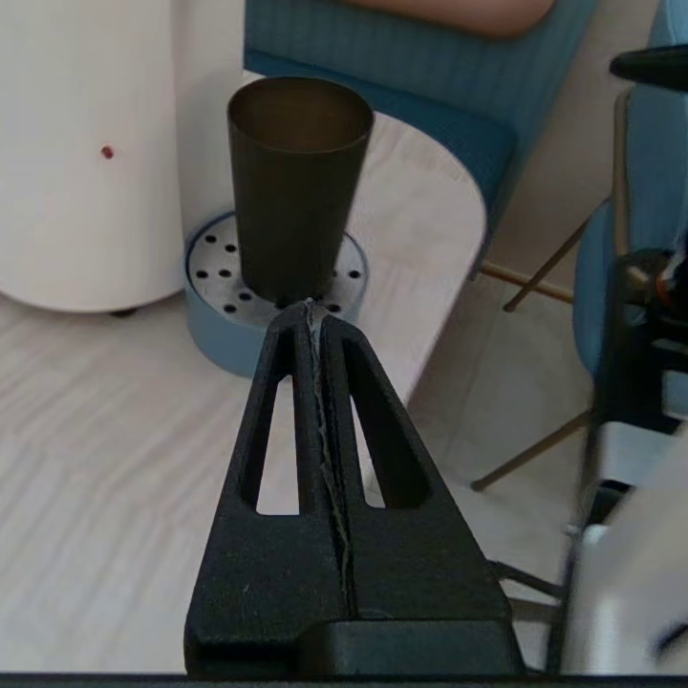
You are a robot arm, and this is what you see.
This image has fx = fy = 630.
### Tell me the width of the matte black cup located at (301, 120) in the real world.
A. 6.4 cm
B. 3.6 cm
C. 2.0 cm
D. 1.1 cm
A

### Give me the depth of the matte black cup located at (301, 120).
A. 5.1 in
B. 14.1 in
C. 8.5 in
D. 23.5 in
B

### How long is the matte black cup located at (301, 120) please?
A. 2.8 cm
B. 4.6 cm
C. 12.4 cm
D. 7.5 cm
C

